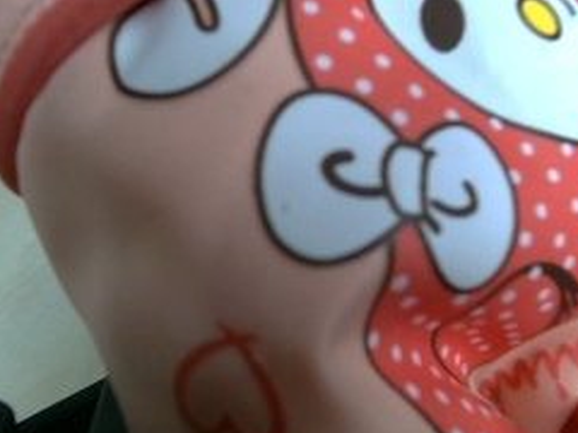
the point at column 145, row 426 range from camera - 6.2 cm.
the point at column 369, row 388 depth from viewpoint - 5.4 cm.
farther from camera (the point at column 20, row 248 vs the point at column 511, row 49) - The point at column 20, row 248.
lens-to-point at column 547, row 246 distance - 5.7 cm.
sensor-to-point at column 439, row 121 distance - 5.4 cm.
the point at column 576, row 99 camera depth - 6.0 cm.
